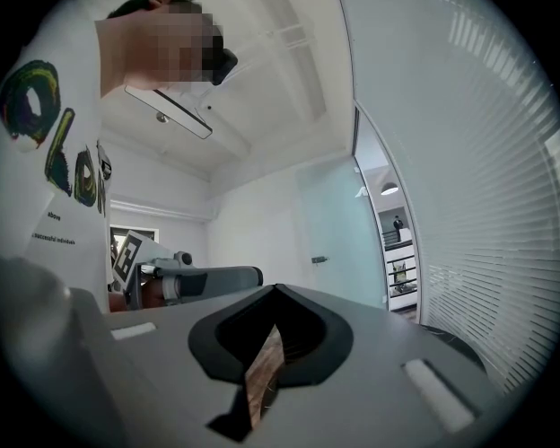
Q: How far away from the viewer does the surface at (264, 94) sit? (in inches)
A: 63.7 inches
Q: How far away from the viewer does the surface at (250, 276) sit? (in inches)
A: 4.8 inches
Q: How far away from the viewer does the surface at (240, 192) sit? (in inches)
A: 98.7 inches
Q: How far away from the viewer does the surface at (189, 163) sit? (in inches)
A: 100.9 inches
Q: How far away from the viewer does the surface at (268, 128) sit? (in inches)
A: 91.2 inches
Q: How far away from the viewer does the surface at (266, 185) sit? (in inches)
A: 89.3 inches
